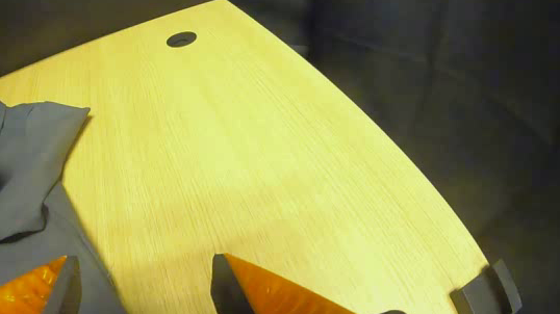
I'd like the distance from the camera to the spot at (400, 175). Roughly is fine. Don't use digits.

three hundred twenty-six millimetres

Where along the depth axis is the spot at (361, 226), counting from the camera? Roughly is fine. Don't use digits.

two hundred ninety-three millimetres

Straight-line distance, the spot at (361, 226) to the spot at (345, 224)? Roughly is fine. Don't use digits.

sixteen millimetres

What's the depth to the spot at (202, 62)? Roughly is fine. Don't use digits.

four hundred seventy-four millimetres

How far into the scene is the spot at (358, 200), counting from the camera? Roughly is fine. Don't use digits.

three hundred eleven millimetres

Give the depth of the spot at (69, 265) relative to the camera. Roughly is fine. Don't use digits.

one hundred nineteen millimetres

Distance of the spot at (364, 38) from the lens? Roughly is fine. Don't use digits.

six hundred nine millimetres

